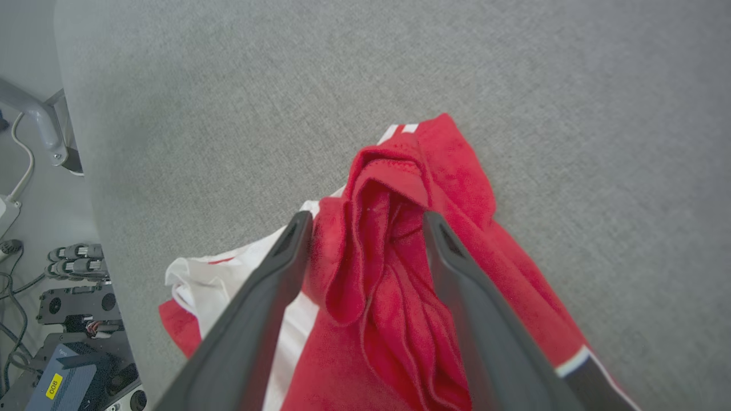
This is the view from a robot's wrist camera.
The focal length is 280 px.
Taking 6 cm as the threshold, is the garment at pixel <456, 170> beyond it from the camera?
yes
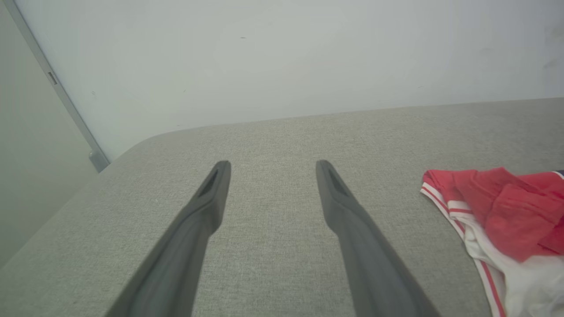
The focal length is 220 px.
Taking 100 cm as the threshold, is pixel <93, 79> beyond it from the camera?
no
